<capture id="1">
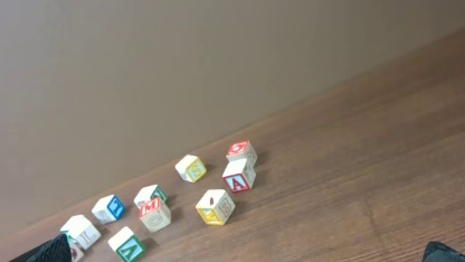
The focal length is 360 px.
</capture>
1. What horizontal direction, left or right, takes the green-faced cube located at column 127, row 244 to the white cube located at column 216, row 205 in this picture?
right
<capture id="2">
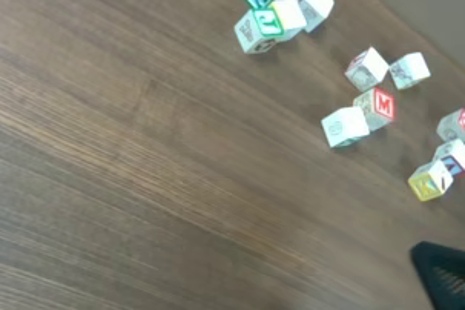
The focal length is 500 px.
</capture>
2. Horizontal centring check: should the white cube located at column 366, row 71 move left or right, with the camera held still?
left
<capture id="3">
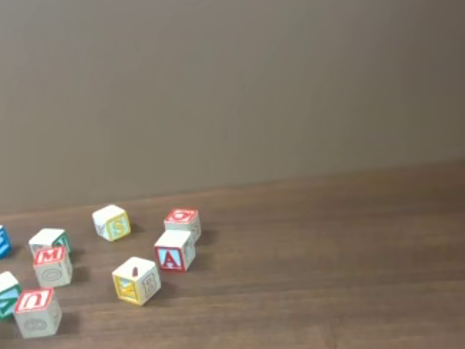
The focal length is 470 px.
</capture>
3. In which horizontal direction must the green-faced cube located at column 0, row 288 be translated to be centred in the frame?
right
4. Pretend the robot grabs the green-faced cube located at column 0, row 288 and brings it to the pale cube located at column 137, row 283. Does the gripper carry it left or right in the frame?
right
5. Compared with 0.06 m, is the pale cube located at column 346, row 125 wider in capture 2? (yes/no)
no
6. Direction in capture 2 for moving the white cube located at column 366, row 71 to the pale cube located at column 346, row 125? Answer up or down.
down
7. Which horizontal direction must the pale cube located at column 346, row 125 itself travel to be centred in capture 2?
left
